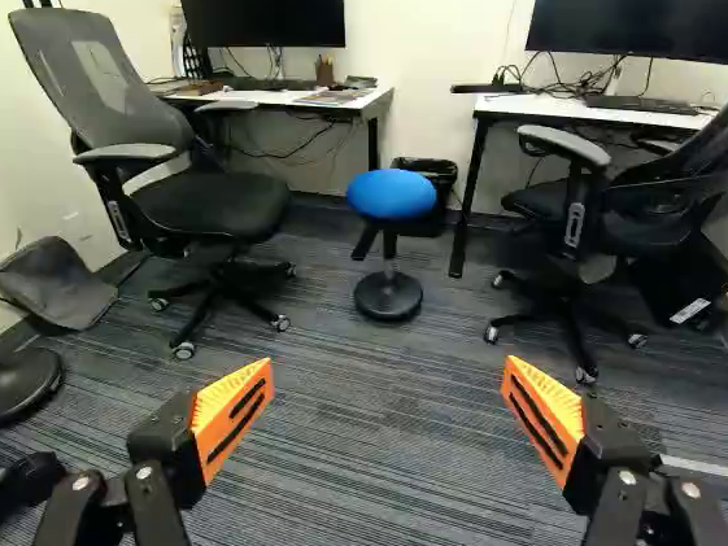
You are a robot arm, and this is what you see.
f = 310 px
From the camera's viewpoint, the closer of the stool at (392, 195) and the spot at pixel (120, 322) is the stool at (392, 195).
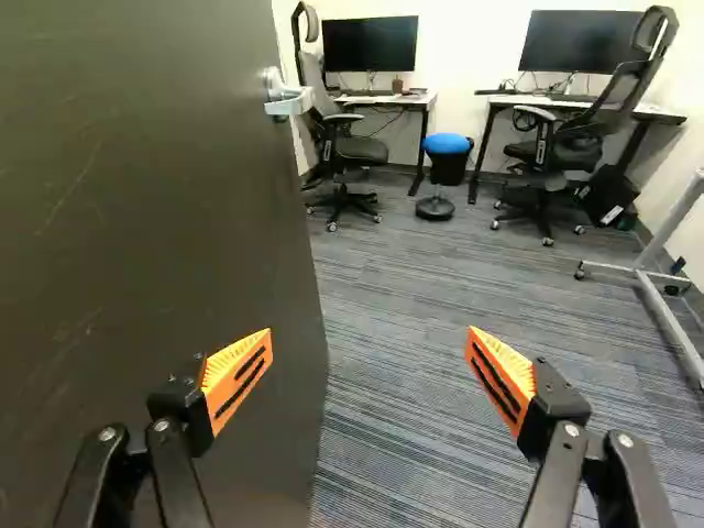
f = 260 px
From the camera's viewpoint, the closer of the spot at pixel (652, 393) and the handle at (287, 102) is the handle at (287, 102).
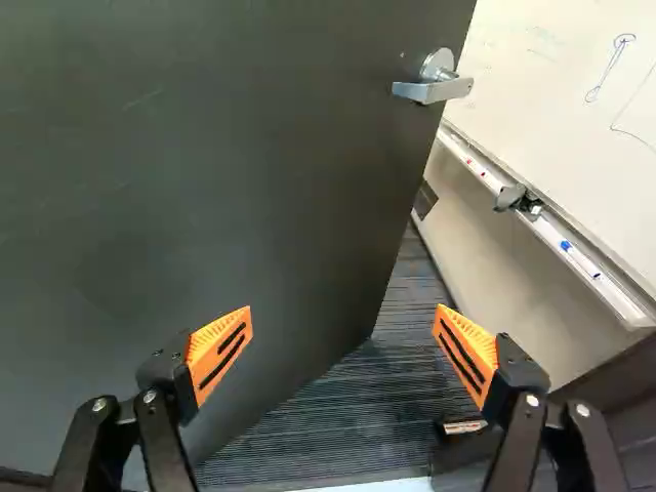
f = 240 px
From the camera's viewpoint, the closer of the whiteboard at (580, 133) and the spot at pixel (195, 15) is the spot at pixel (195, 15).
